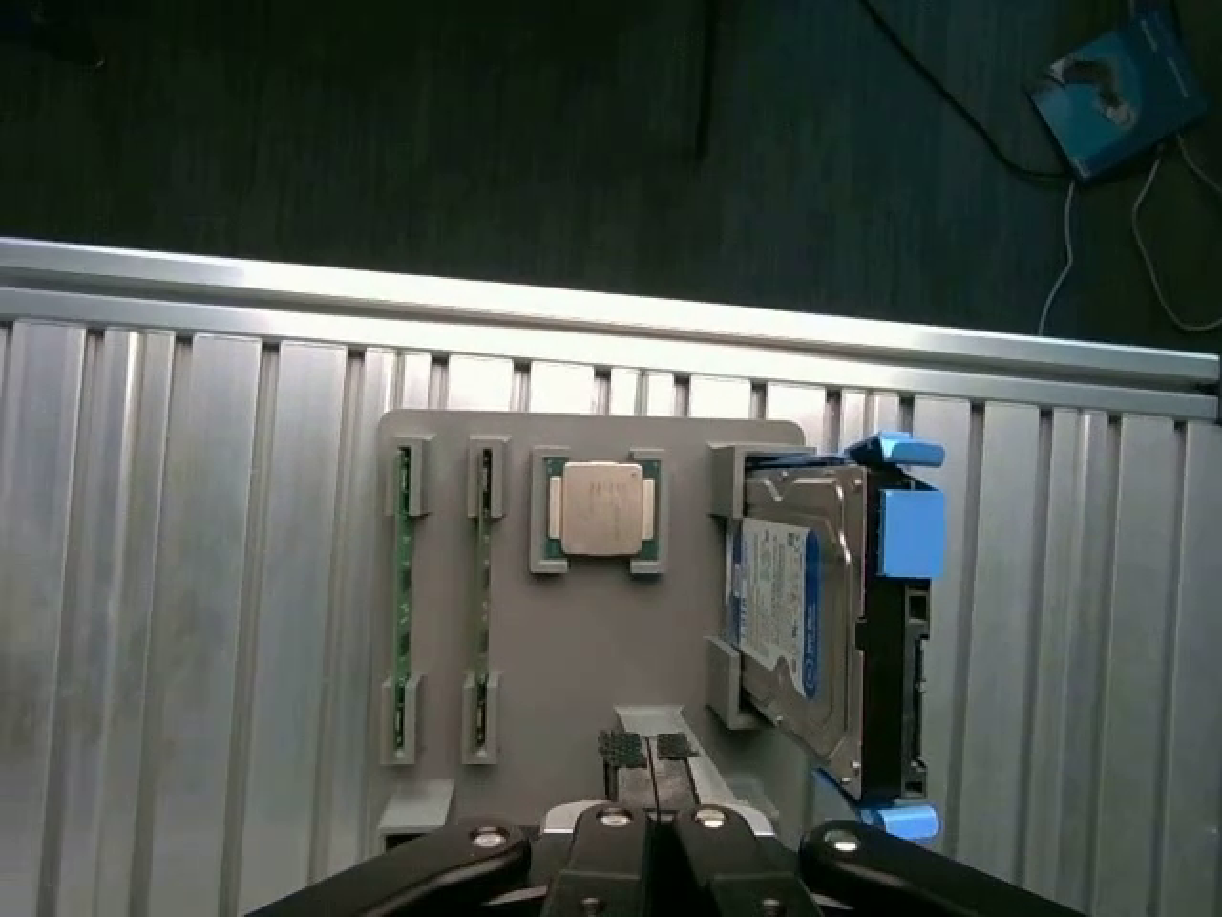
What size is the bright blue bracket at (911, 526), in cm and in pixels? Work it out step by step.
Real size ≈ 2.6 cm
Endpoints: (909, 577), (913, 489)
Size in the image = √((913 − 909)² + (577 − 489)²) = 88 px
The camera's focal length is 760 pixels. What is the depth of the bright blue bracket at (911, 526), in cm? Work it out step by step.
Distance from the camera = focal length × real size ÷ size in the image = 760 × 2.6 ÷ 88 = 22.5 cm
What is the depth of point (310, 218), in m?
1.170
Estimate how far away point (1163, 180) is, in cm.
137.2
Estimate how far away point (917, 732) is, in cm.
22.5
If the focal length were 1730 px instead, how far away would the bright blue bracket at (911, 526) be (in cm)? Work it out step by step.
Distance from the camera = focal length × real size ÷ size in the image = 1730 × 2.6 ÷ 88 = 51.1 cm
